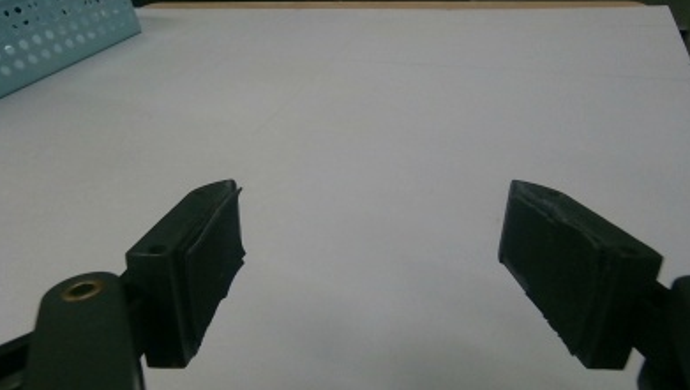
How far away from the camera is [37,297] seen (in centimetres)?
18.0

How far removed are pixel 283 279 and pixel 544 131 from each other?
0.596 ft

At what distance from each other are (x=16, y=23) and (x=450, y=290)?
48.9 cm

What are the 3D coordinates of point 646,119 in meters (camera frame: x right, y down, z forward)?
(0.184, -0.046, 0.235)

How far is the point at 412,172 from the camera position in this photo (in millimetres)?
221

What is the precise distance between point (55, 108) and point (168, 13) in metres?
0.291

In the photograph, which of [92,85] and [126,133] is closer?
[126,133]

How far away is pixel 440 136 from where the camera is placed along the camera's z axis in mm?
246

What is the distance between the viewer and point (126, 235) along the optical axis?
20.7 cm

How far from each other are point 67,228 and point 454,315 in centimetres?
21.4

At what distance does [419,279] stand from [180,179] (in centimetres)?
16.2

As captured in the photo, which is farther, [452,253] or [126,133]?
[126,133]

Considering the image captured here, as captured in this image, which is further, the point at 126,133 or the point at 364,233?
the point at 126,133

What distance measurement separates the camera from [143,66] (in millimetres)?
406

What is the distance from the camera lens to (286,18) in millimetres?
477

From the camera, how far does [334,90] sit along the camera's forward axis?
0.311m

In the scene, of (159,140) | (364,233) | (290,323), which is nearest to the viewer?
(290,323)

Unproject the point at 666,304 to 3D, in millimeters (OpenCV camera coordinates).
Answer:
(54, 18, 65)

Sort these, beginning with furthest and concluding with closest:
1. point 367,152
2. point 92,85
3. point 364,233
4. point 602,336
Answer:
point 92,85 > point 367,152 > point 364,233 > point 602,336

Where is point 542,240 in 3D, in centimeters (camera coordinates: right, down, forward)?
(4.2, 1.0, 8.2)

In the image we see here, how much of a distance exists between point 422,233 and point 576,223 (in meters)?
0.112

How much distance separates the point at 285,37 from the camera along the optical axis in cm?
42.1

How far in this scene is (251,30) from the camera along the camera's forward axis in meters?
0.456
